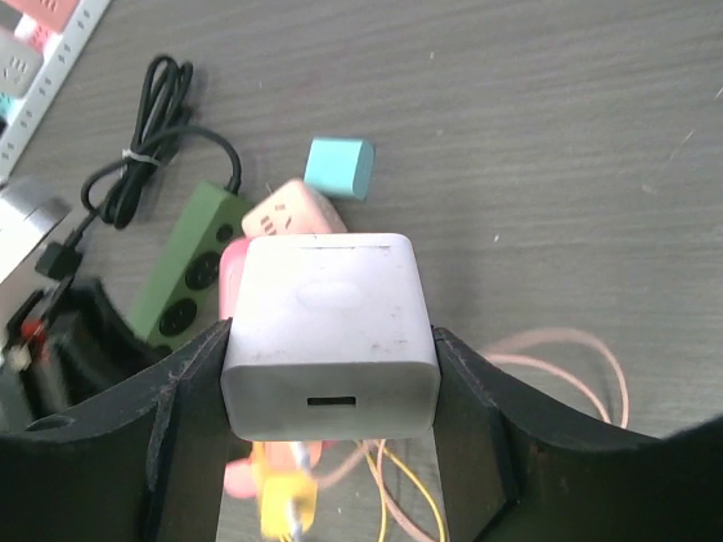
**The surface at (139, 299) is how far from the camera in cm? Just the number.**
39.7

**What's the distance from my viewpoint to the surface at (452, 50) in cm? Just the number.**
38.1

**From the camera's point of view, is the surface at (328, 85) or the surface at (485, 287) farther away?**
surface at (328, 85)

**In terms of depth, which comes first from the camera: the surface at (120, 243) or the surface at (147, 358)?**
surface at (147, 358)

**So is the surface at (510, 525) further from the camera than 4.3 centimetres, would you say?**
Yep

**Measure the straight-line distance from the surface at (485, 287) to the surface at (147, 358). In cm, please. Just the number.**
21.7

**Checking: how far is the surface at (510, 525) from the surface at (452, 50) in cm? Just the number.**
37.0

